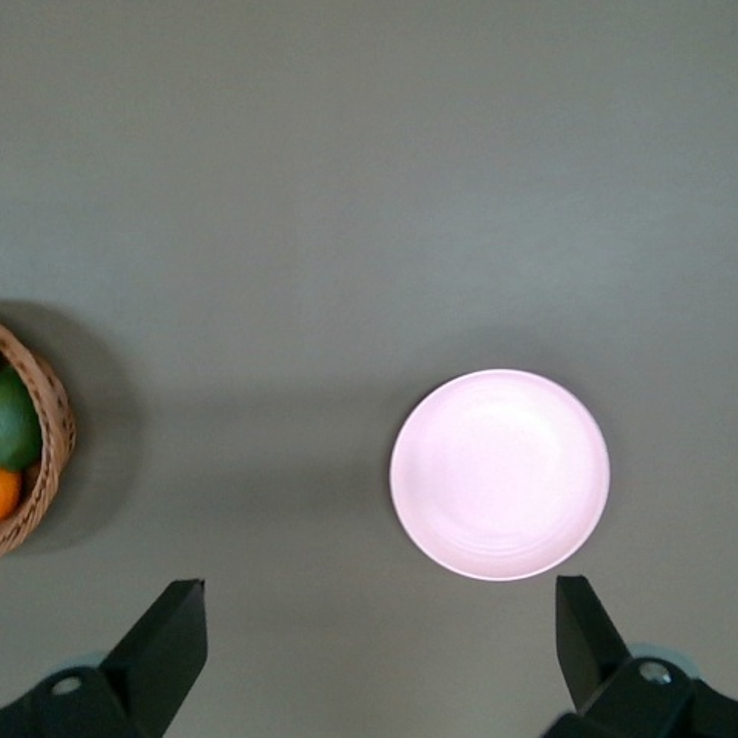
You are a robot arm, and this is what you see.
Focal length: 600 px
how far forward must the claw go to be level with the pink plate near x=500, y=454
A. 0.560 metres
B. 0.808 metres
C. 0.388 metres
C

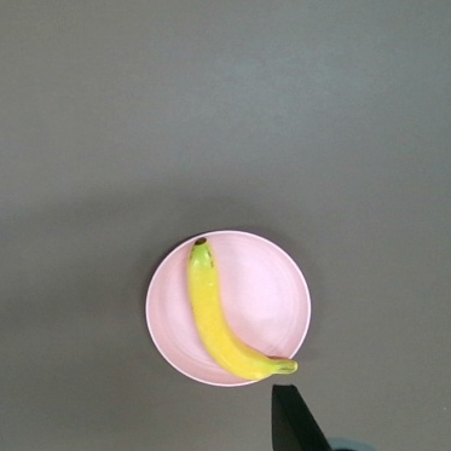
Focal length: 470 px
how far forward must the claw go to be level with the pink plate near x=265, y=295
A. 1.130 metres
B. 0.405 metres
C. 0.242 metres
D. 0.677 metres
B

